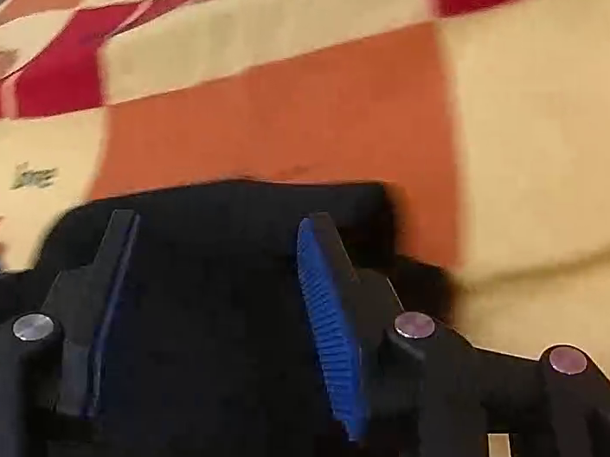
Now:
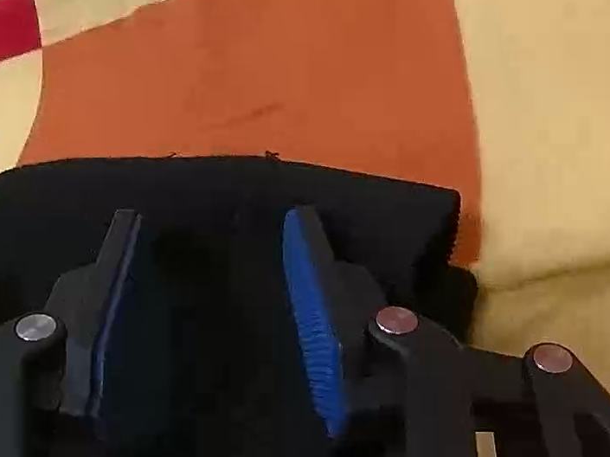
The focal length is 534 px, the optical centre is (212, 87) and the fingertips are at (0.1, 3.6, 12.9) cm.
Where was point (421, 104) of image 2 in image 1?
[422, 165]
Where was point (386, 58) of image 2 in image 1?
[399, 133]
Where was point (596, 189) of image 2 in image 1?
[544, 223]
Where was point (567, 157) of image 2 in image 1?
[527, 200]
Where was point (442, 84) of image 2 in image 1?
[438, 152]
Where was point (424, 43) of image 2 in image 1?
[428, 123]
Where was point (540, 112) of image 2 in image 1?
[507, 172]
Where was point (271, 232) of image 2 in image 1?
[283, 239]
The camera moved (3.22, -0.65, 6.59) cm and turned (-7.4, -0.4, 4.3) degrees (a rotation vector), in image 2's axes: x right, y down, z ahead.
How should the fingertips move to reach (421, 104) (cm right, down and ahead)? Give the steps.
In image 1: (422, 165)
Lens distortion: too large to triangulate
Depth ≈ 17.2 cm
Right of the camera ≈ 7.1 cm
Down from the camera ≈ 0.6 cm
Offset = (right, down, depth) − fingertips = (7.1, 0.6, 17.2) − (0.1, 3.6, 12.9) = (7.0, -3.0, 4.3) cm
Would the fingertips close on that exact spot? no
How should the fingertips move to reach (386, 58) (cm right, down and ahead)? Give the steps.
In image 1: (399, 133)
Lens distortion: too large to triangulate
Depth ≈ 19.0 cm
Right of the camera ≈ 6.4 cm
Down from the camera ≈ -1.1 cm
Offset = (right, down, depth) − fingertips = (6.4, -1.1, 19.0) − (0.1, 3.6, 12.9) = (6.3, -4.7, 6.1) cm
Would the fingertips close on that exact spot? no
